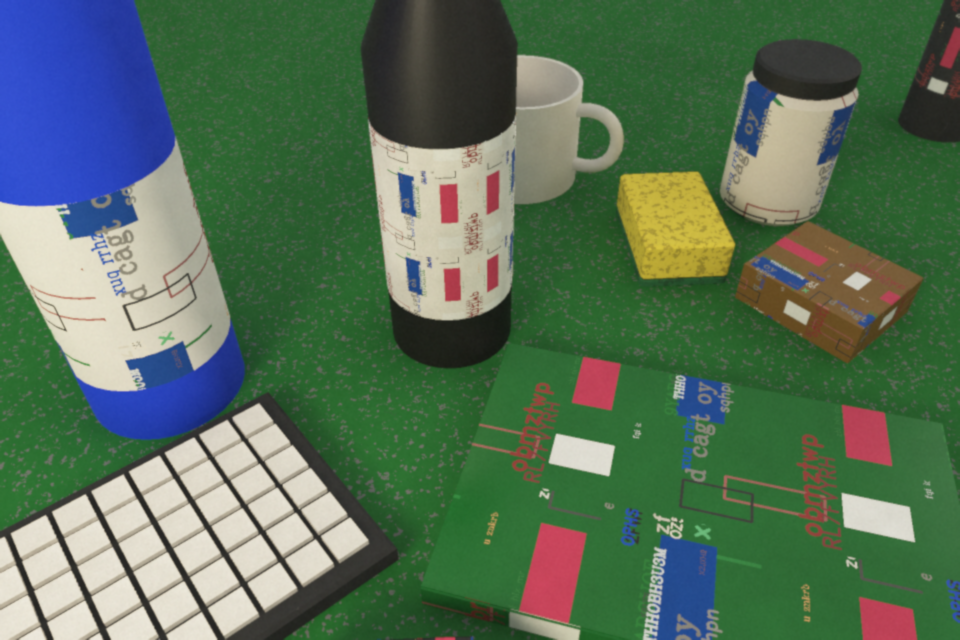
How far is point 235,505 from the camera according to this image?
1.242ft

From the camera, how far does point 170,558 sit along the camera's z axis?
357 mm

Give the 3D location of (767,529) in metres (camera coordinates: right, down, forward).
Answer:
(0.137, 0.100, 0.368)

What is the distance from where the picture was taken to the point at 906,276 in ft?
1.591

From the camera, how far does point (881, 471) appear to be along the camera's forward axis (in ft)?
1.288

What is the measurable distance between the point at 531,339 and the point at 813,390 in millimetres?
170

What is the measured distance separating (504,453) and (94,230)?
0.728 feet

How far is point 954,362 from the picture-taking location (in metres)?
0.471

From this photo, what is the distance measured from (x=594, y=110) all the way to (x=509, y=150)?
20.0cm

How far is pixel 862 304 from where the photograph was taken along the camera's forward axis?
1.528 feet

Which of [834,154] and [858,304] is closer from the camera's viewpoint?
[858,304]

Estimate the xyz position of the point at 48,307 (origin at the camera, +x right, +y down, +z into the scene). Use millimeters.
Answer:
(-208, -6, 373)

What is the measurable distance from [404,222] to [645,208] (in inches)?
8.03

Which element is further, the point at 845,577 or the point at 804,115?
the point at 804,115

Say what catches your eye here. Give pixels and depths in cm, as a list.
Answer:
- box (827,290): 47.6 cm
- jar (789,130): 52.1 cm

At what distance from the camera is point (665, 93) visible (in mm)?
741

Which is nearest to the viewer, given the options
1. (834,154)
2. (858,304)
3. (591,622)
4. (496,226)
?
(591,622)

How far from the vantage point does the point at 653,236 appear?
51.2 cm
